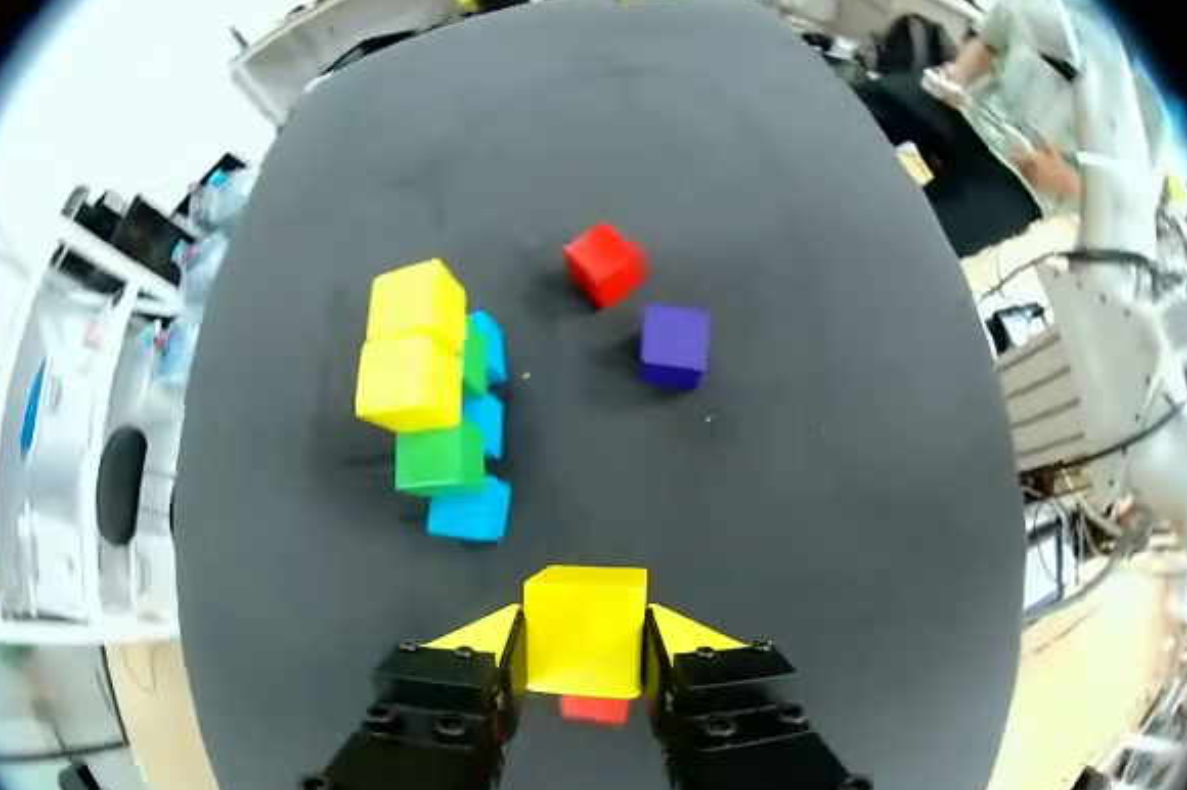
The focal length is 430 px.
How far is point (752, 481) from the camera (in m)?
0.207
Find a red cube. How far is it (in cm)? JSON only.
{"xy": [606, 262], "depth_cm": 21.0}
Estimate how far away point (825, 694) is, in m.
0.178
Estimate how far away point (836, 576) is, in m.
0.191
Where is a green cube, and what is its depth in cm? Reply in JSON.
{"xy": [443, 459], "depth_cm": 16.9}
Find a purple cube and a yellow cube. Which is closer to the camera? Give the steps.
Purple cube: at (674, 336), depth: about 19.6 cm
Yellow cube: at (584, 612), depth: about 10.2 cm
Comparison: 10.2 < 19.6
Answer: yellow cube
